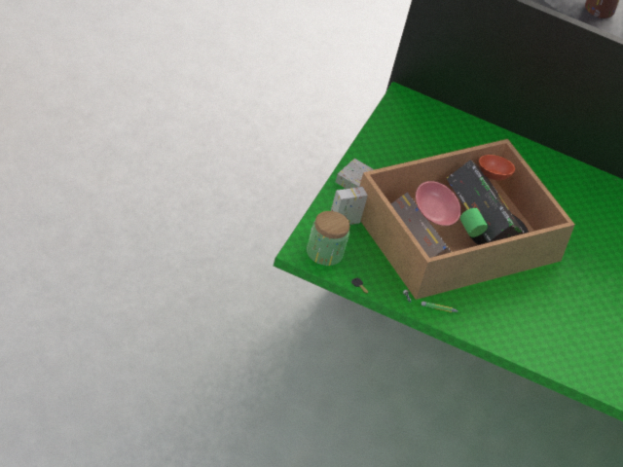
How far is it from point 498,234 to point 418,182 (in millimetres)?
245

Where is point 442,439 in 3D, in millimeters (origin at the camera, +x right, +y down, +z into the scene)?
(338, 531, 5777)

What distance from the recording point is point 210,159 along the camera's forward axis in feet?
20.900

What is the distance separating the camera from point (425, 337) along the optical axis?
6.028 metres

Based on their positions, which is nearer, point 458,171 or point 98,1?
point 458,171

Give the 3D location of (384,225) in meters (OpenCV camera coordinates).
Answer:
(0.165, -0.019, 5.097)

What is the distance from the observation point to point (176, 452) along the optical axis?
5578 mm

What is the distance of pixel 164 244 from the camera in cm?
609.1

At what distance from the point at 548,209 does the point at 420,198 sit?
0.312m

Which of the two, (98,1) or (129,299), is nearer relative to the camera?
(129,299)

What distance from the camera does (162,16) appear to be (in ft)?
22.259

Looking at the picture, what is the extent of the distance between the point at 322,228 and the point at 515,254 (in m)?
0.456

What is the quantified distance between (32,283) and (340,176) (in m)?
1.063

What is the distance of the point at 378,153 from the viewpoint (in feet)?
17.622

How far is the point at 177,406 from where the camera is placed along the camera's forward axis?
5.687 metres

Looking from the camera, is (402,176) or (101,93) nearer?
(402,176)

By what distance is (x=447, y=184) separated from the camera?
5304mm
